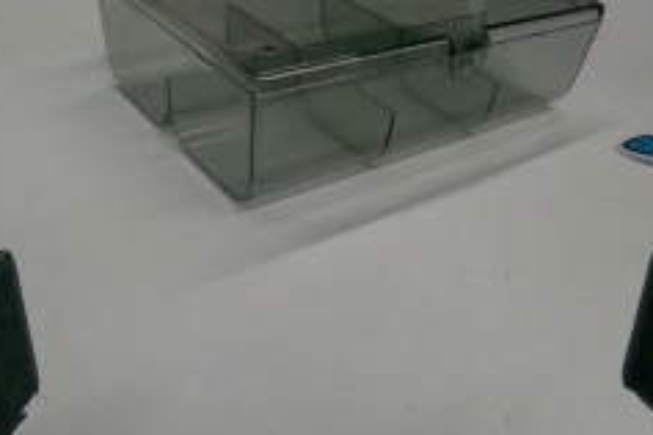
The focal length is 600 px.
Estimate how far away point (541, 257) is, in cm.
21.1
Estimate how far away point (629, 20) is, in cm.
41.1
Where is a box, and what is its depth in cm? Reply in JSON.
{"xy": [309, 75], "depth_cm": 19.2}
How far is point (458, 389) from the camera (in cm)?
16.5
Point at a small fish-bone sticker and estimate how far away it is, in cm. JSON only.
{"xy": [651, 150], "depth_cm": 27.1}
